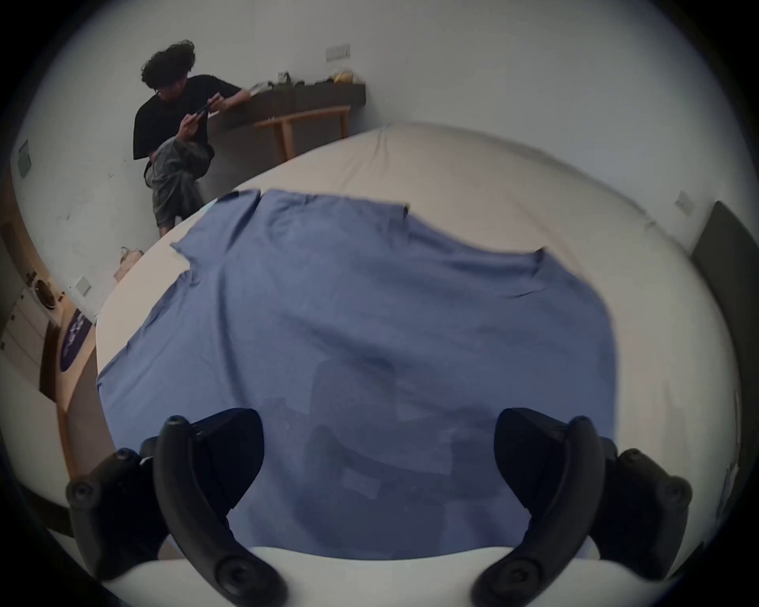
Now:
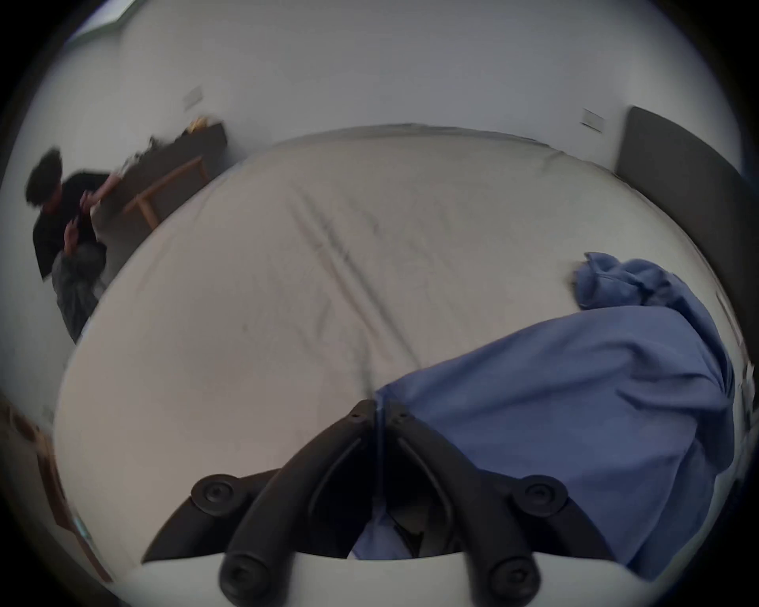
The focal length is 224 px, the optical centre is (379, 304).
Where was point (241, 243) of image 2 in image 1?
[477, 200]
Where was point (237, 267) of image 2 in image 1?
[489, 217]
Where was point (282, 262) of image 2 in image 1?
[527, 230]
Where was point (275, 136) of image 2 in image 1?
[416, 115]
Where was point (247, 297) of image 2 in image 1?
[514, 242]
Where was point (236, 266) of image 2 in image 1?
[486, 216]
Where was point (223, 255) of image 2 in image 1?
[463, 202]
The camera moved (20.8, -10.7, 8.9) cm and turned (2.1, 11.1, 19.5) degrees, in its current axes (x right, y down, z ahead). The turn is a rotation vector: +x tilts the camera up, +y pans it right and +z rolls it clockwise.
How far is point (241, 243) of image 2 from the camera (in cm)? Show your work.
Match in image 1: (477, 200)
Lens distortion: too large to triangulate
Estimated depth ≈ 24.6 cm
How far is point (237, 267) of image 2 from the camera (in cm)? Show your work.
Match in image 1: (489, 217)
Lens distortion: too large to triangulate
Estimated depth ≈ 21.5 cm
